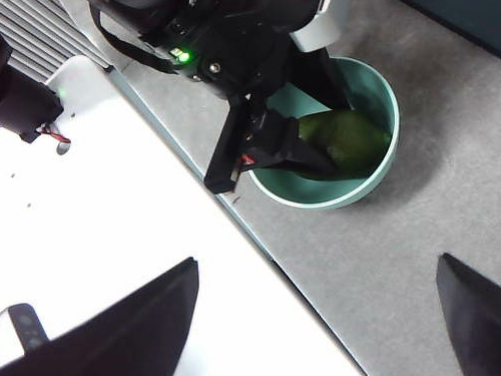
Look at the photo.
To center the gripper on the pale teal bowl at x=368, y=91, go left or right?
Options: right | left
right
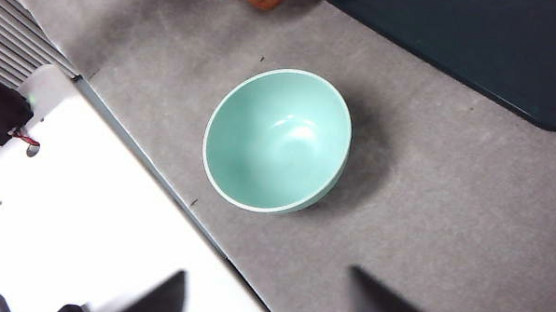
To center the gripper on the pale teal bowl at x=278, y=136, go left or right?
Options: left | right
right
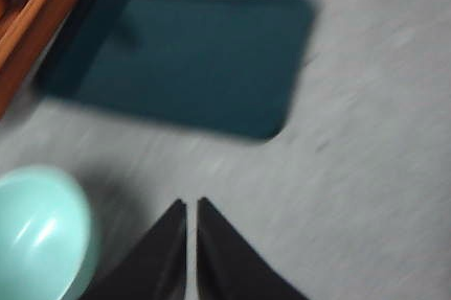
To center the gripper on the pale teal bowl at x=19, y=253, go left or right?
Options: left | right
left
